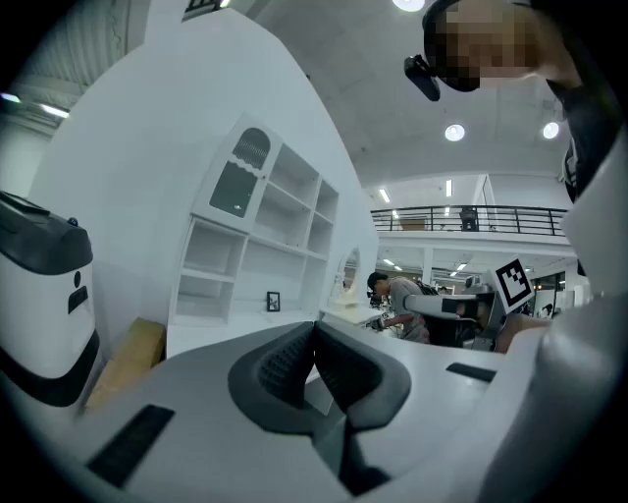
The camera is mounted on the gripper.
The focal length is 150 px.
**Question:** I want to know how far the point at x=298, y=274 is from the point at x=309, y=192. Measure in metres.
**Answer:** About 0.754 m.

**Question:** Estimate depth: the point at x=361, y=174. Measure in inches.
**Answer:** About 185.3 in.

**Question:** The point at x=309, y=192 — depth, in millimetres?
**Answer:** About 1180 mm.

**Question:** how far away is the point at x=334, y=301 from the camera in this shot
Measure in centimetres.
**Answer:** About 173.2 cm.

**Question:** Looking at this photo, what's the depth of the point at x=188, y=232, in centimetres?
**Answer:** About 54.7 cm.

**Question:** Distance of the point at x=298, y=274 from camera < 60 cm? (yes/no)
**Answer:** No.

